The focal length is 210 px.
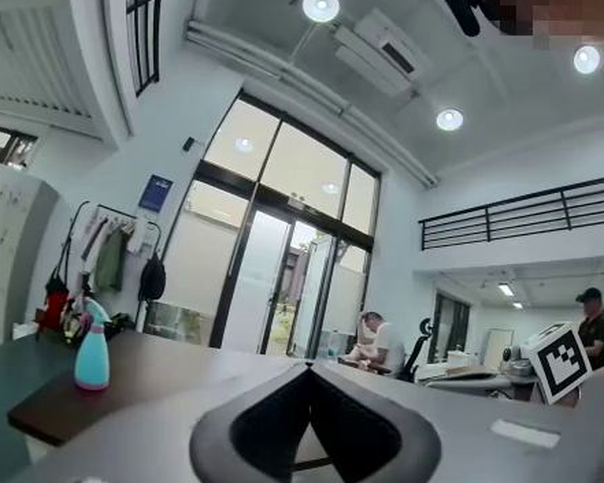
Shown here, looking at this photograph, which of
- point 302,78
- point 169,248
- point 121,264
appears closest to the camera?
point 121,264

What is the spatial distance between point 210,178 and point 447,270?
14.898 ft

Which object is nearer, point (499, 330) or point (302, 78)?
point (302, 78)

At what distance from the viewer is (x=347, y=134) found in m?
3.886

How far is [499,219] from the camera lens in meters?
2.985

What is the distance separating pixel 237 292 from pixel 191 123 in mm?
2463

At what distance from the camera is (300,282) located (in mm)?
3681

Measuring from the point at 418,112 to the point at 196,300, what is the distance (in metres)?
5.490

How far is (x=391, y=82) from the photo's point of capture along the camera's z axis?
313.8 centimetres

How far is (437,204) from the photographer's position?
4372 millimetres

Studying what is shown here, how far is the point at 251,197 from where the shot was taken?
3.065 m

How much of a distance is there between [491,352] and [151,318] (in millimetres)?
8715

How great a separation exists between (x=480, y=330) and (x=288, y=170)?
24.889ft

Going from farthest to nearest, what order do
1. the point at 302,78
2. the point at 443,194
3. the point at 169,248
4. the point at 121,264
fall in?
1. the point at 443,194
2. the point at 302,78
3. the point at 169,248
4. the point at 121,264

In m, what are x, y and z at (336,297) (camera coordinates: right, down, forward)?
(0.598, 0.979, 3.501)

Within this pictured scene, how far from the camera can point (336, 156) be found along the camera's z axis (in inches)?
162.57

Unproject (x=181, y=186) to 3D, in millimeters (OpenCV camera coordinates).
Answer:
(-1504, -709, 2420)

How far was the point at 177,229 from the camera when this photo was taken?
2577 mm

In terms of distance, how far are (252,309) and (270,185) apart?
1.941m

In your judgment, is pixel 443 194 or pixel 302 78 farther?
pixel 443 194

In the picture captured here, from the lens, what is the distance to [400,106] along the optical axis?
3.911 m

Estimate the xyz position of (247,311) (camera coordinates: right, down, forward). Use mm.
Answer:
(-793, 989, 2824)

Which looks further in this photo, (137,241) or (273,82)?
(273,82)
